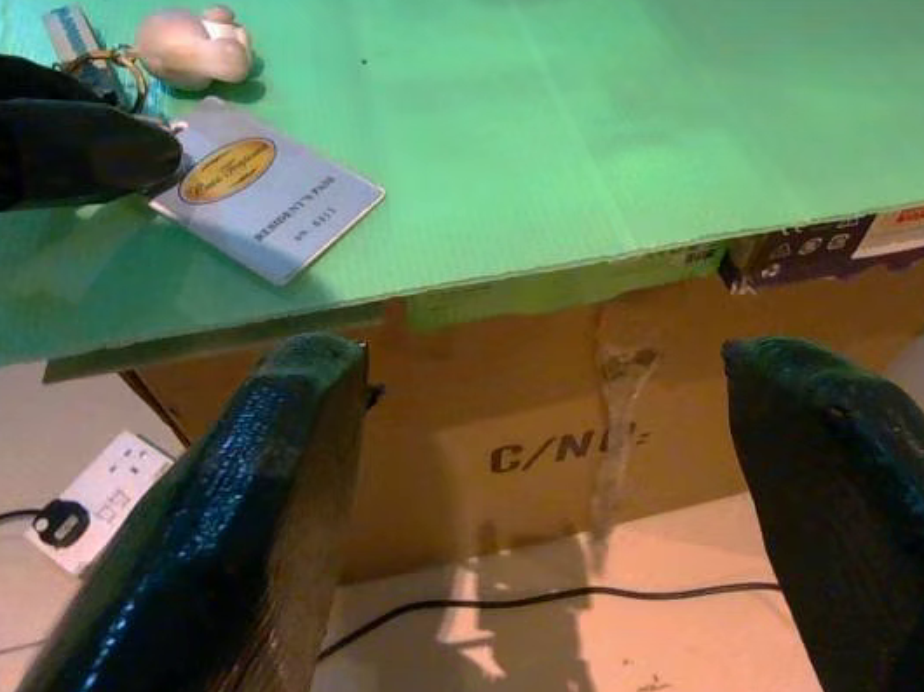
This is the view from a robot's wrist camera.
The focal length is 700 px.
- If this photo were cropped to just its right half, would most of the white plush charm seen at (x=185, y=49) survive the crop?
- No.
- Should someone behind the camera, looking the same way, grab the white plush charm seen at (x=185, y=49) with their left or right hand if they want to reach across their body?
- Right.
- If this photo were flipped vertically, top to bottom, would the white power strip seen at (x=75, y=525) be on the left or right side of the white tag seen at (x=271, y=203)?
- Left.
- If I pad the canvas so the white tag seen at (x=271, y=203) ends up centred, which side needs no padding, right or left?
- Right.
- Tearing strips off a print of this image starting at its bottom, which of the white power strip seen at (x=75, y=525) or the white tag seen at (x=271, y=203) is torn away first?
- The white power strip.
